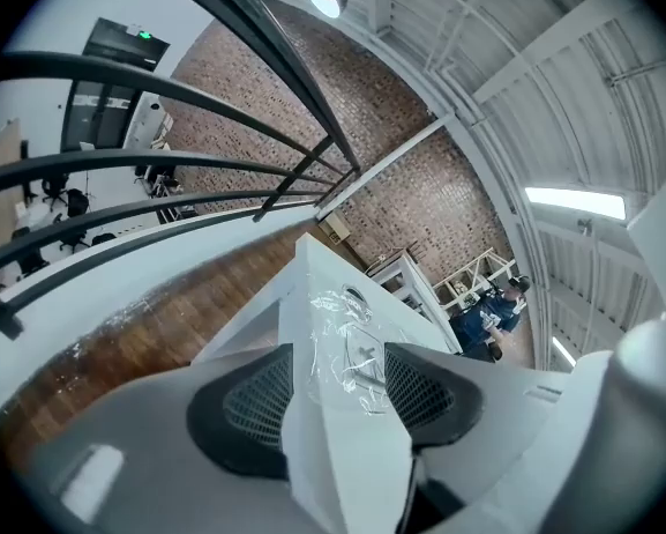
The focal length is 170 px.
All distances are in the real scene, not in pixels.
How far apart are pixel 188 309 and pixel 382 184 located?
2603 mm

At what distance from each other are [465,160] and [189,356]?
11.272 ft

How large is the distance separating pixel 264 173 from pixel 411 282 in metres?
2.727

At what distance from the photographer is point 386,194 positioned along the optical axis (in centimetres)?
241.1

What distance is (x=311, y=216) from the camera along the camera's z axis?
7.880 feet

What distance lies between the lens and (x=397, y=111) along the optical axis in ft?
6.158

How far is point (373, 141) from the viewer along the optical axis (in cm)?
213.5

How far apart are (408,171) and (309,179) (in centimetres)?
167.3

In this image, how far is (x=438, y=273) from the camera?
8.777 ft

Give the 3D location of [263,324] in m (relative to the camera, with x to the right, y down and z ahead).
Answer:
(-0.110, 0.091, 0.263)

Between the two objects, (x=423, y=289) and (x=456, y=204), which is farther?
(x=456, y=204)

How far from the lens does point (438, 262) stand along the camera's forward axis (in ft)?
8.580

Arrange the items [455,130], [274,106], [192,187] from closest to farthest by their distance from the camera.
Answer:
[455,130], [274,106], [192,187]

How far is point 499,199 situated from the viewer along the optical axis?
1.961 meters

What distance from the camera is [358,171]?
2336mm

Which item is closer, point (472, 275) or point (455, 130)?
point (455, 130)

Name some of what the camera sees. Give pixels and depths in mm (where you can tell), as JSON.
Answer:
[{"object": "brick wall", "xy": [418, 188], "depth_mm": 2267}, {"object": "black curved railing", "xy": [272, 62]}, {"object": "strip light", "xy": [578, 205]}]

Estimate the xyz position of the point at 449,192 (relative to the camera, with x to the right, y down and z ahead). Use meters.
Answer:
(1.729, -1.107, 2.171)
